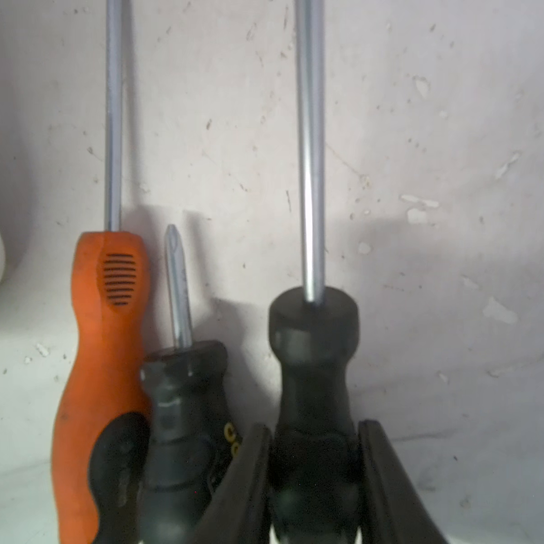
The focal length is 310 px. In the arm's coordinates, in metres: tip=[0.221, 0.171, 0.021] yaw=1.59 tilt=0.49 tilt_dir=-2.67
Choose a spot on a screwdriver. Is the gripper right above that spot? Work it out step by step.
Screwdriver: at (101, 420)
Spot straight below the gripper: (314, 441)
Offset right in the picture ≈ -0.063 m
Offset up in the picture ≈ 0.007 m
Picture right, in the arm's axes = (cos(yaw), sin(yaw)) = (cos(1.59), sin(1.59)) = (-0.019, 1.000)
Picture up, in the arm's axes = (-sin(yaw), cos(yaw)) = (-1.000, -0.019)
Move = offset right × picture right + offset up × picture up = -0.063 × (-0.019, 1.000) + 0.007 × (-1.000, -0.019) = (-0.006, -0.063) m
Goal = tip + move = (0.221, 0.171) + (-0.006, -0.063) = (0.215, 0.108) m
Length of the move = √((-0.006)² + (-0.063)²) = 0.063 m
Lined up (within 0.02 m)? 0.063 ≥ 0.02, so no
